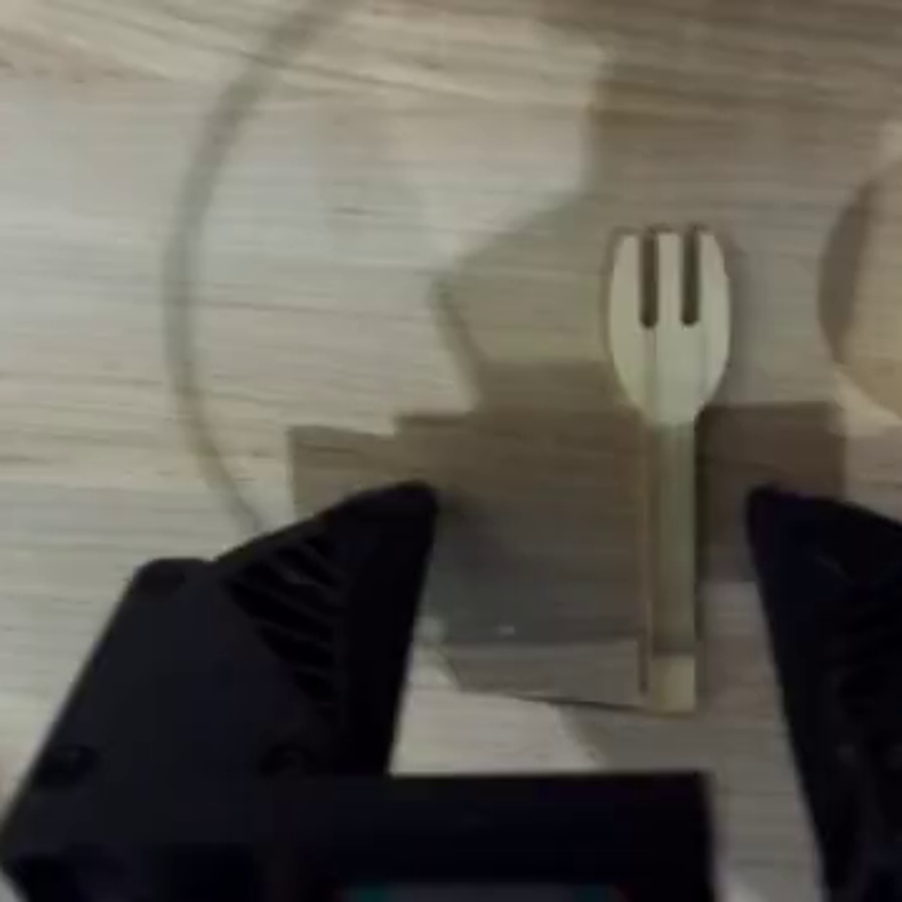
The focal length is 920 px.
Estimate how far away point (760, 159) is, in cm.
18.6
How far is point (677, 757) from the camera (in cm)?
23.0
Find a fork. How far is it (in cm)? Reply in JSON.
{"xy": [670, 276], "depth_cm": 19.1}
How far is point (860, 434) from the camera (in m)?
0.202
